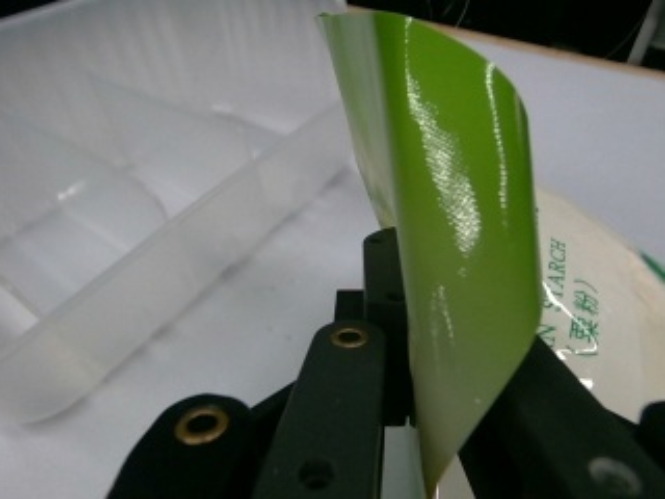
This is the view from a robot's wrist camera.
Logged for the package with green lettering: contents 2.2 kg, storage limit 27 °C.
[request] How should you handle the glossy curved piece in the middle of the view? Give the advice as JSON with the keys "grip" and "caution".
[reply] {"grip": "light, steady pinch", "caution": "avoid squeezing hard, as it looks thin and could crease or slip"}
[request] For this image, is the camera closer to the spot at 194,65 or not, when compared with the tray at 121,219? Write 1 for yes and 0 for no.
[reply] 0
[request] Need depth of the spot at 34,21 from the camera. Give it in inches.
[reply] 9.2 inches.
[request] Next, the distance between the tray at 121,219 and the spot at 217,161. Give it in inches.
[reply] 2.6 inches.
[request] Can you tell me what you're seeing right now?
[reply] My black gripper is in front of a curved, glossy green piece, with a translucent plastic tray on the left and a package printed with green lettering on the right, all on a pale surface.
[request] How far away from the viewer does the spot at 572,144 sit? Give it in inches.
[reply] 11.1 inches.
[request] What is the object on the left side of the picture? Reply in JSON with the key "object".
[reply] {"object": "translucent plastic tray"}
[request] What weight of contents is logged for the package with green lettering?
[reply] The logged contents weigh 2.2 kg.
